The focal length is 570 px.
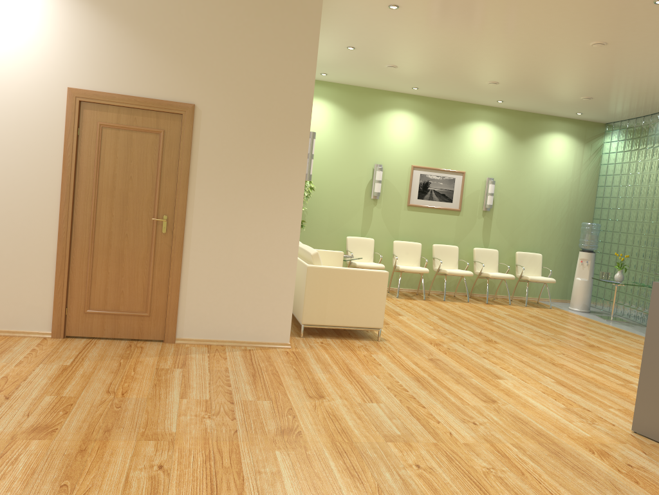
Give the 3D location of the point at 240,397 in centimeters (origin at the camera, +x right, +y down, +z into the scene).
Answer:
(-61, 103, 393)

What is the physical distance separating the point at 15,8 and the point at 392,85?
575 cm

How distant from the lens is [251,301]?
524 centimetres

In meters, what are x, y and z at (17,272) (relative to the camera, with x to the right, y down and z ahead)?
(-2.62, 0.21, 4.80)

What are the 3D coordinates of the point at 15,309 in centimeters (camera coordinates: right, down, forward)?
(-265, 52, 482)

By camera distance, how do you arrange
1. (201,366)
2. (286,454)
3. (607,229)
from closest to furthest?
1. (286,454)
2. (201,366)
3. (607,229)

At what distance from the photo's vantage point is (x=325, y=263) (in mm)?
7821

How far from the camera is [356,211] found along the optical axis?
961 cm

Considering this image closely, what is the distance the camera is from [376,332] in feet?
21.1

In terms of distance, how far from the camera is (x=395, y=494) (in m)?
2.81

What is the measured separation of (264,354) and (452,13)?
12.2ft

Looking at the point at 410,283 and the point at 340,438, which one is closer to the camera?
the point at 340,438

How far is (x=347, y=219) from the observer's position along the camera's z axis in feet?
31.5

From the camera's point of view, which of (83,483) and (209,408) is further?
(209,408)

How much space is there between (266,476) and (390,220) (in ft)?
23.7

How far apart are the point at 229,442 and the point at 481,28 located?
4842 mm

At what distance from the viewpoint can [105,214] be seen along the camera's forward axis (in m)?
4.91

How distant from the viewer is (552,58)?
6761 mm

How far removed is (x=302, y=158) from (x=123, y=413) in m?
2.72

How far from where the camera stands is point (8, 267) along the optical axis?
478 cm

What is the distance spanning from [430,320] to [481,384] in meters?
2.70

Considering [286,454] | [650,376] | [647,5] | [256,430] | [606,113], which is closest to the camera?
[286,454]

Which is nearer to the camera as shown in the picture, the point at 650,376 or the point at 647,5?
the point at 650,376
